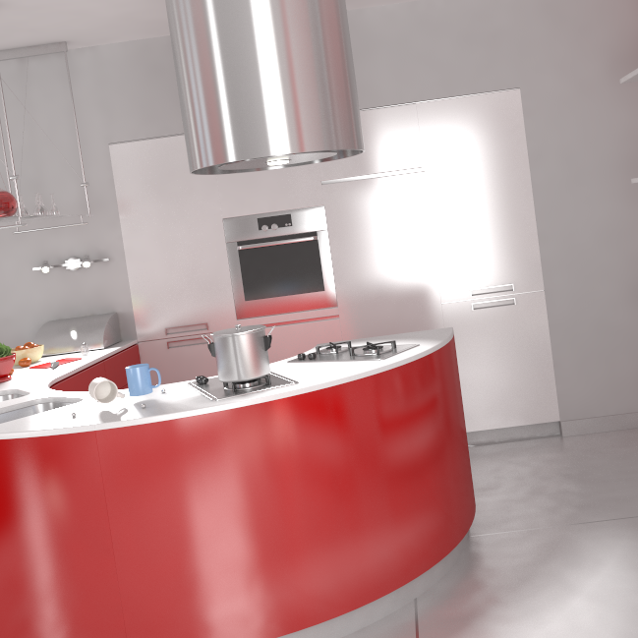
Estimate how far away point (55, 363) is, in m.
4.444
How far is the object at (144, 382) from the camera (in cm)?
305.5
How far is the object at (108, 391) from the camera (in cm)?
298.1
